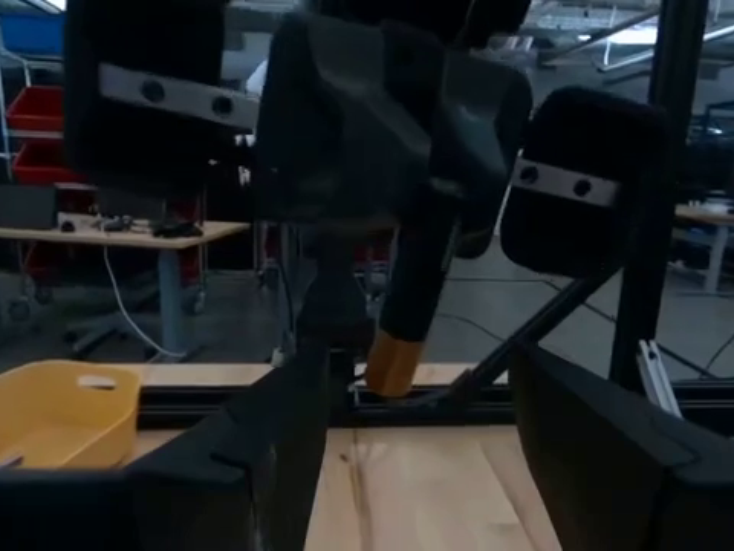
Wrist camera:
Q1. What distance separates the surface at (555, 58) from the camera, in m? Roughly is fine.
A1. around 5.01m

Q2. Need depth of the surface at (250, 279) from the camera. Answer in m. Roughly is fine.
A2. around 3.83m

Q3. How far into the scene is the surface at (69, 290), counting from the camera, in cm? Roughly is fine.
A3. around 335cm

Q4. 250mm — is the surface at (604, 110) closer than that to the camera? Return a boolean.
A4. true

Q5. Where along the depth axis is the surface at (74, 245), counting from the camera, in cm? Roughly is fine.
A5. around 286cm

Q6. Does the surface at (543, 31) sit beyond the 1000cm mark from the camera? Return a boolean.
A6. false

